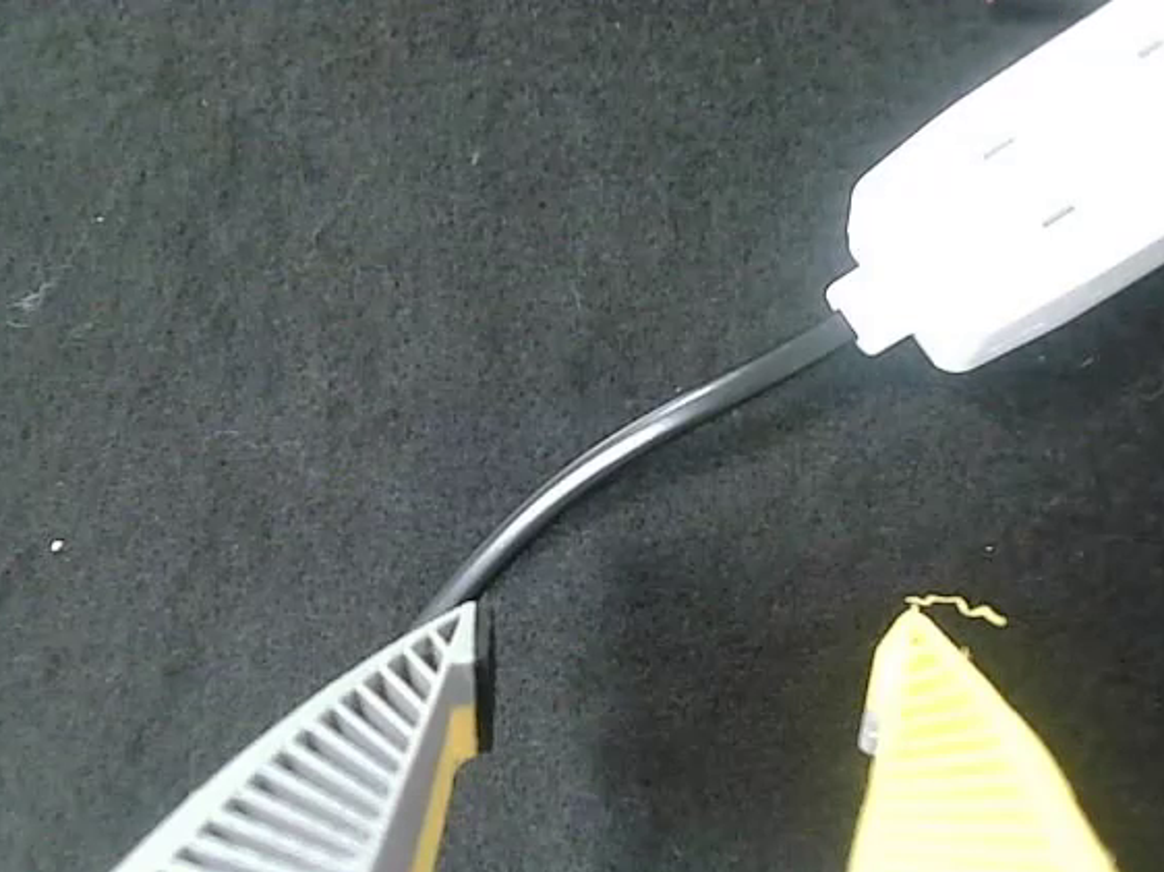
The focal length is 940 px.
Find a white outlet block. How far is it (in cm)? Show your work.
Pixel: (1051, 185)
Edge pixels: (980, 85), (1111, 295)
Span in the image = √((1111 - 980)² + (295 - 85)²) = 248 px
True span ≈ 3.2 cm
Depth = focal length × true span / span in the image = 940 × 3.2 / 248 = 12.1 cm
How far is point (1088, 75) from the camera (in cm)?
11.7
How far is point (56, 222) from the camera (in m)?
0.188
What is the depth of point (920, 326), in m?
0.124
